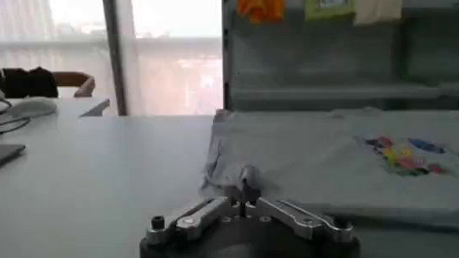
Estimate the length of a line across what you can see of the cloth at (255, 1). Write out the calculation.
Actual size ~ 17.8 cm
Endpoints: (238, 1), (284, 1)
Apparent size = 284 - 238 = 46 px
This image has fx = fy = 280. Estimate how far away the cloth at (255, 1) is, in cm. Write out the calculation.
Depth = focal length * actual size / apparent size = 280 * 17.8 / 46 = 108.3 cm
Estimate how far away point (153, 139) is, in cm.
51.6
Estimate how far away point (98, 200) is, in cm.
33.1
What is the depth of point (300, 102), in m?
1.530
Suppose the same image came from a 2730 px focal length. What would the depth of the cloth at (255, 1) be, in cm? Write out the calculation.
Depth = focal length * actual size / apparent size = 2730 * 17.8 / 46 = 1056.4 cm
